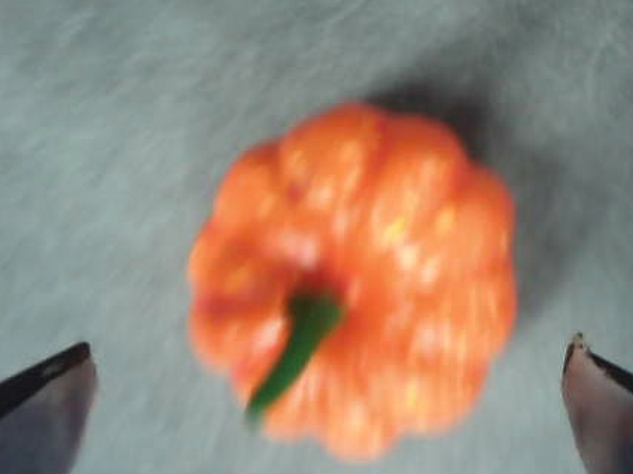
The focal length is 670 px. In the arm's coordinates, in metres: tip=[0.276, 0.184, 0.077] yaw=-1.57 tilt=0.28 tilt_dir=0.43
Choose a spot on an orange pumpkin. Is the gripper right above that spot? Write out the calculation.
Orange pumpkin: at (352, 277)
Where the gripper would land: (340, 338)
Gap right in the image ~ 0.002 m
Gap up in the image ~ 0.014 m
Image right, in the arm's axes = (cos(yaw), sin(yaw)) = (cos(-1.57), sin(-1.57)) = (0.001, -1.000)
Image up, in the arm's axes = (-sin(yaw), cos(yaw)) = (1.000, 0.001)
Move = gap right * image right + gap up * image up = 0.002 * (0.001, -1.000) + 0.014 * (1.000, 0.001) = (0.014, -0.002) m
Target = tip + move = (0.276, 0.184) + (0.014, -0.002) = (0.290, 0.182) m
Length of the move = sqrt(0.014**2 + (-0.002)**2) = 0.014 m
Lined up (within 0.02 m)? 0.014 < 0.02, so yes
